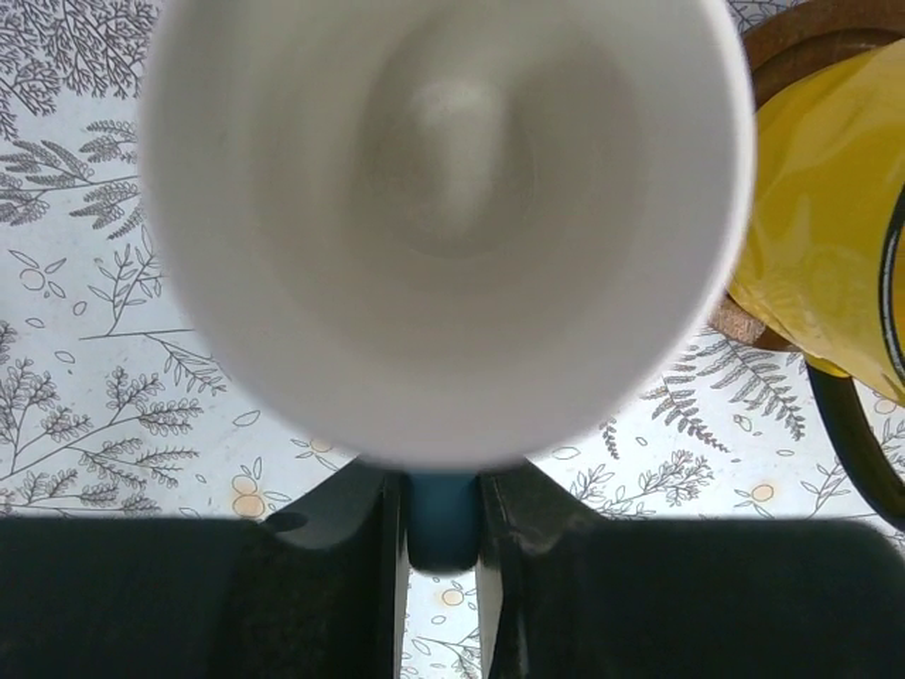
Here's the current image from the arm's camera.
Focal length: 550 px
> Quick check: fingertips to the brown coaster @ (818, 34), along the approach axis, how far?
a. 0.174 m
b. 0.047 m
c. 0.090 m
d. 0.336 m
c. 0.090 m
> How far ahead of your fingertips is the white cup @ (444, 219), counting only the way the gripper faces?
a. 0.037 m
b. 0.022 m
a. 0.037 m
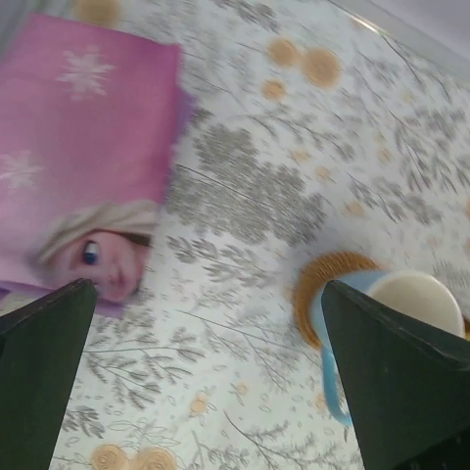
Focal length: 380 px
> Quick check: fingertips to the brown coaster @ (333, 264), along the approach axis, how far?
a. 0.065 m
b. 0.129 m
b. 0.129 m
